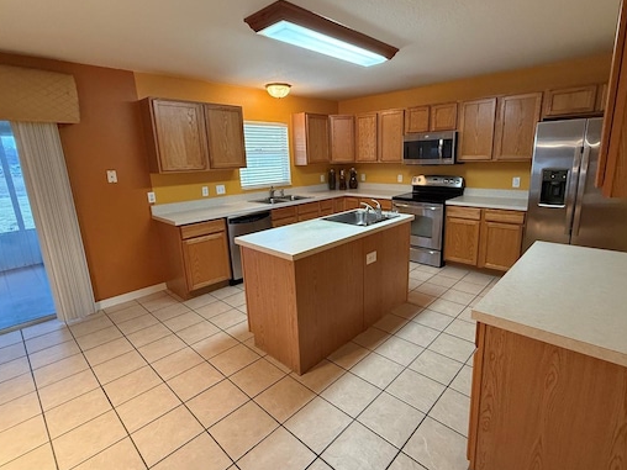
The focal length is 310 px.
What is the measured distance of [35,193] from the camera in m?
3.03

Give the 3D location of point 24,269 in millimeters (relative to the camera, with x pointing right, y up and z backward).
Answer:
(-3066, -359, -3581)

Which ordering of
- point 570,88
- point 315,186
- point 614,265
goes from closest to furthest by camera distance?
point 614,265
point 570,88
point 315,186

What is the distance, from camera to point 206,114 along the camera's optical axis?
3.71 meters

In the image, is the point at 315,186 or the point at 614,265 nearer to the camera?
the point at 614,265

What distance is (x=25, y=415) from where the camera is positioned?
2.16 m

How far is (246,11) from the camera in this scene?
2049mm

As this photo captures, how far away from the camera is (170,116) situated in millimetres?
3479

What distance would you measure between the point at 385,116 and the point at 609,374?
4274mm

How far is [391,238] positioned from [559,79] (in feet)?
9.11

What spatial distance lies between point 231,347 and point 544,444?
7.19 feet

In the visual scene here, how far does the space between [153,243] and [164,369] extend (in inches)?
71.7

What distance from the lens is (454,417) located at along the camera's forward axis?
1.81m

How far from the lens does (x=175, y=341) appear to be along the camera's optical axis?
284cm

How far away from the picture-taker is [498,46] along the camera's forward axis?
268 centimetres

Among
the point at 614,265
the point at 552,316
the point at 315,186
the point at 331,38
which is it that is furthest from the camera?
the point at 315,186

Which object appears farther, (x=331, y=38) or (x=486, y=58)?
(x=486, y=58)

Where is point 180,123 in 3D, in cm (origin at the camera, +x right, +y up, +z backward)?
(-146, 125, -355)

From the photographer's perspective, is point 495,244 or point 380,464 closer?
point 380,464

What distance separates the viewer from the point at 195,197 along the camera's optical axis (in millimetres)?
4095

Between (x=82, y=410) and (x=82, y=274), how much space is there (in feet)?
5.47

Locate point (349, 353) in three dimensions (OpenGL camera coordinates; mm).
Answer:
(305, -935, -2464)

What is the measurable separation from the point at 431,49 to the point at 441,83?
1564 mm
